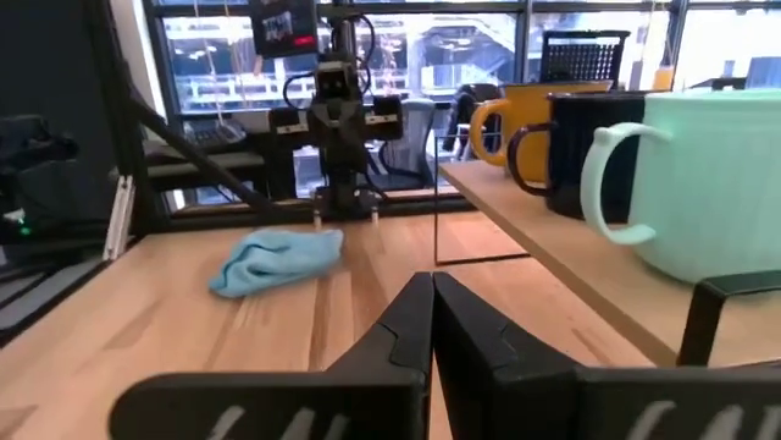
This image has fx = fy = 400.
A straight line from the black mug seen at (x=583, y=111) to the teal mug seen at (x=703, y=230) would be 12.3 cm long.
The longest measurement of the soft blue cloth seen at (x=277, y=257) is around 17.3 cm.
Going straight from the soft blue cloth seen at (x=277, y=257) to the handle seen at (x=636, y=234) covers 43.2 cm.
Of the soft blue cloth seen at (x=277, y=257) and the teal mug seen at (x=703, y=230), the lower depth value goes to the teal mug.
In this image, the depth of the handle seen at (x=636, y=234) is roughly 20.0 cm.
